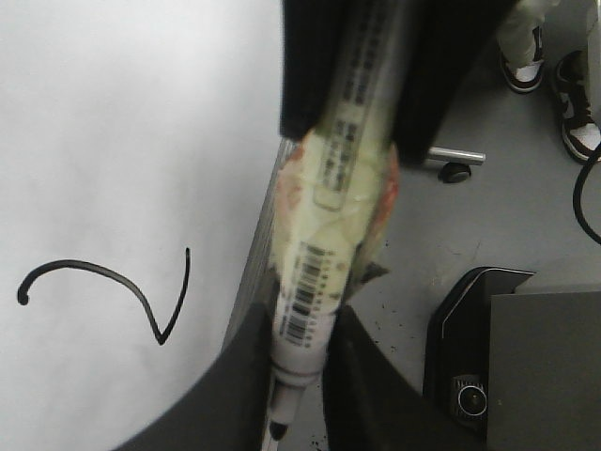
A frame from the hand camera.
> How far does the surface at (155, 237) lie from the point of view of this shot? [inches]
8.6 in
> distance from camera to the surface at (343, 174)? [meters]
0.082 m
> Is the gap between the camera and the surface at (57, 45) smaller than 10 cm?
no
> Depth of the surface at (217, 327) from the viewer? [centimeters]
23.9 cm
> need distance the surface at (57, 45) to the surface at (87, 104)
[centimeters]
2.5 cm
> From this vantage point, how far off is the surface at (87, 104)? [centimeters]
19.9 cm
